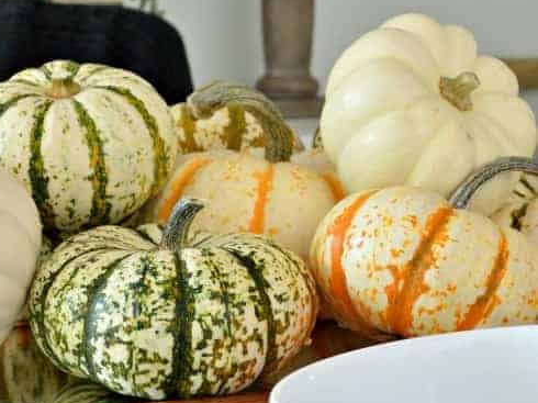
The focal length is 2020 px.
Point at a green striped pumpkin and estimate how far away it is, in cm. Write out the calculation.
Location: (170, 308)
Opposite edges: (30, 308), (315, 308)
Size in the image = 315 - 30 = 285 px
True size ~ 10.3 cm
Distance = focal length * true size / size in the image = 2020 * 10.3 / 285 = 73.0 cm
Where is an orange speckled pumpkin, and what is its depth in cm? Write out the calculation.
Location: (251, 179)
Opposite edges: (186, 155), (328, 210)
Size in the image = sqrt((328 - 186)**2 + (210 - 155)**2) = 152 px
True size ~ 6.5 cm
Distance = focal length * true size / size in the image = 2020 * 6.5 / 152 = 86.4 cm
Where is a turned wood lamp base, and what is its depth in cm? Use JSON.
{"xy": [288, 4], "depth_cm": 247.3}
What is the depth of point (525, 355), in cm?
55.3
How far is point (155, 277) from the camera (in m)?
0.726
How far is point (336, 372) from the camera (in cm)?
54.3
